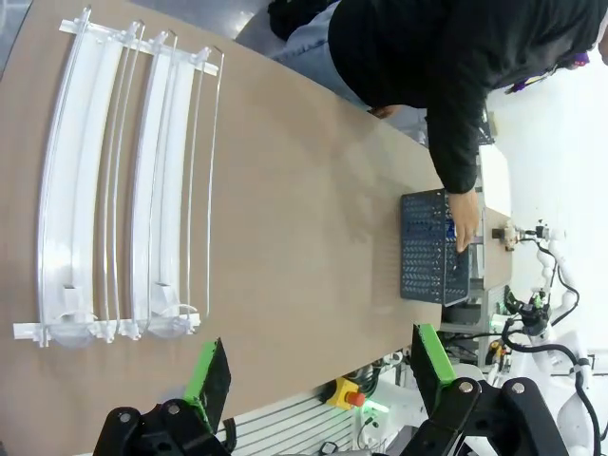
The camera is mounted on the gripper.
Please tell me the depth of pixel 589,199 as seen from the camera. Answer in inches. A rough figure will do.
~118 inches
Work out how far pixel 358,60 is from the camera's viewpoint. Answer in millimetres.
~624 millimetres
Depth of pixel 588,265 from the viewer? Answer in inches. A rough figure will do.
~118 inches
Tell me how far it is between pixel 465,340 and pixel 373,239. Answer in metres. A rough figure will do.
~2.26 metres
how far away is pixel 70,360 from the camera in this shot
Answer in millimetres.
~312 millimetres
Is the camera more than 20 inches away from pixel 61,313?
no
